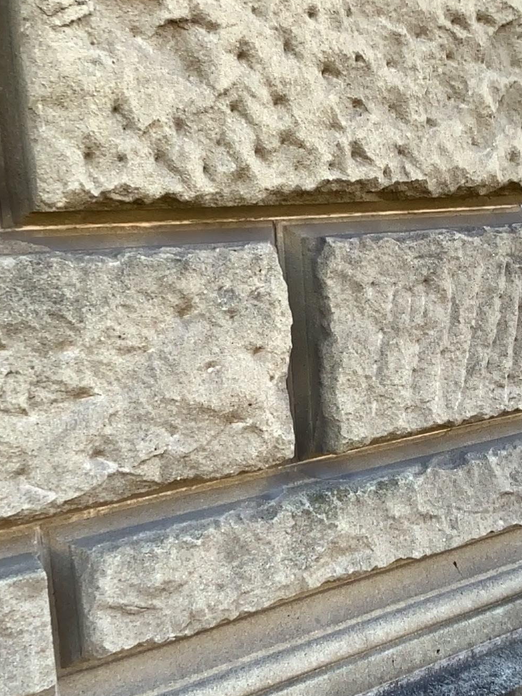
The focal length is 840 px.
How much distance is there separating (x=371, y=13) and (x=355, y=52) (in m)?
0.09

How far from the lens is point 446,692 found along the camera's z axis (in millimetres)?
1788

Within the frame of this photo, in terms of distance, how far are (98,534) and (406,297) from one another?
766 mm

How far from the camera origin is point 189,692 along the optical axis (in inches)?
61.9

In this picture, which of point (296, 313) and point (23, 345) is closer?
point (23, 345)

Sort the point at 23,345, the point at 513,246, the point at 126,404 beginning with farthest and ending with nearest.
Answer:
the point at 513,246
the point at 126,404
the point at 23,345

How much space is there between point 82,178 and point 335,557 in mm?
878

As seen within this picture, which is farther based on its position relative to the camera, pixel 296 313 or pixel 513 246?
pixel 513 246

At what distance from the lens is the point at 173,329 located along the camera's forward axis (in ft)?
4.78

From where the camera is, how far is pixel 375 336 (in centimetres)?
169

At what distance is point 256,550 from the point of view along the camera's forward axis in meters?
1.58

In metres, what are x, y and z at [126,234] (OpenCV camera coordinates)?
(-0.23, -0.20, 1.47)

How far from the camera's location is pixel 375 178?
167cm

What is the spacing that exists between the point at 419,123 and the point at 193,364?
2.26 feet

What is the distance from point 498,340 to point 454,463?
0.29 meters

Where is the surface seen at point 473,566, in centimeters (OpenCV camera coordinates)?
(50, 51, 196)

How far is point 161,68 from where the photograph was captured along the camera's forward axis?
4.65 feet

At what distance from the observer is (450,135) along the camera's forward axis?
1.76m

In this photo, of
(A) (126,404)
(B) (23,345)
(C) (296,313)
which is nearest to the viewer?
(B) (23,345)

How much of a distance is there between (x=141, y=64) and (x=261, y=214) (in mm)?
374

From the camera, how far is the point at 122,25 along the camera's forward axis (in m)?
1.38

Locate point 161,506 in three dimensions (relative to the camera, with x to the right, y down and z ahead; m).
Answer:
(-0.18, 0.29, 1.55)
